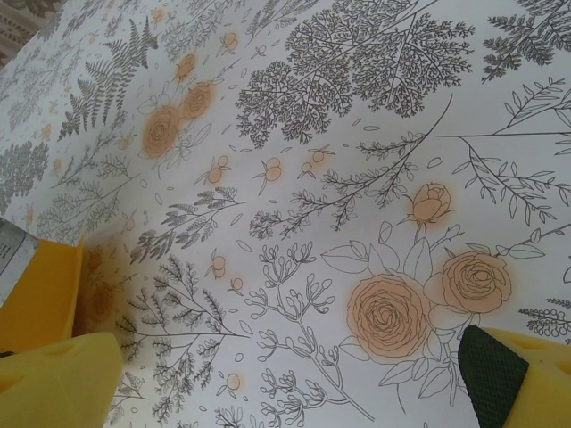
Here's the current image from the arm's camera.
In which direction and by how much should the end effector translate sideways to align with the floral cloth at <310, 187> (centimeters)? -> 1.2 cm to the right
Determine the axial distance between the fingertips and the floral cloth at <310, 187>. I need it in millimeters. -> 117 mm
